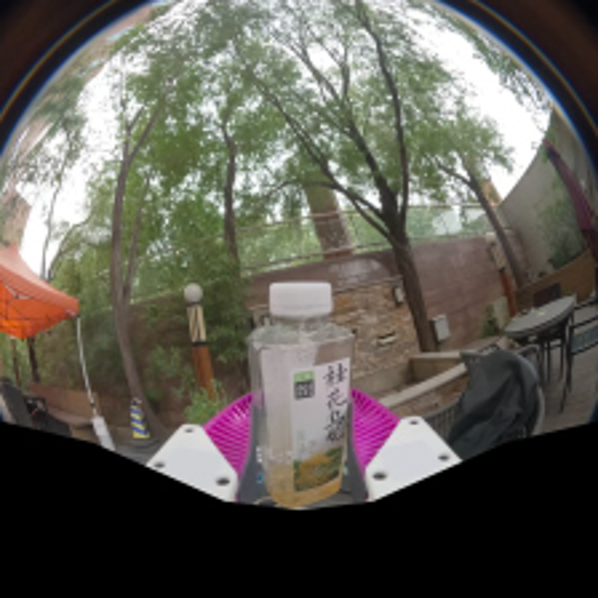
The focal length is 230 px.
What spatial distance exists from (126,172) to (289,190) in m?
2.77

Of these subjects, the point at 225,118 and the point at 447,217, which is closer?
the point at 225,118

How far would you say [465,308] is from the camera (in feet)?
11.89

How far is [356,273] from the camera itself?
3.74 metres

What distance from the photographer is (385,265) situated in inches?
150.36

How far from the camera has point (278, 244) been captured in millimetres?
3590

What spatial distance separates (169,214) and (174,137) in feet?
4.43

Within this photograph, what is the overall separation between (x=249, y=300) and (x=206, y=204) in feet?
5.22

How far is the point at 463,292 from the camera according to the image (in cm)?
369.2

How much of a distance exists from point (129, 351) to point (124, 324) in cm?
36.6

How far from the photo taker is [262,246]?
137.91 inches

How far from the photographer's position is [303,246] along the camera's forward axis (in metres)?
3.67

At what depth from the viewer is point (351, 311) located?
3590mm

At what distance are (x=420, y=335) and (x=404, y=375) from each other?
0.72 meters

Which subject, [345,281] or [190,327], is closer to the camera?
[190,327]

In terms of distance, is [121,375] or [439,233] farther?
[439,233]

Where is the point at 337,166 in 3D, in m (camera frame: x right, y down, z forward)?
(0.654, -2.301, 3.610)

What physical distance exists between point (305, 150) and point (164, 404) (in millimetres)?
4461

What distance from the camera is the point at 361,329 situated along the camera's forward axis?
11.571 ft

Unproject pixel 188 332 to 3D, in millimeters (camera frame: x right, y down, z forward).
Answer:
(-1449, 447, 2748)

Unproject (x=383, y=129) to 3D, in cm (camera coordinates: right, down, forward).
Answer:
(157.5, -320.7, 335.5)
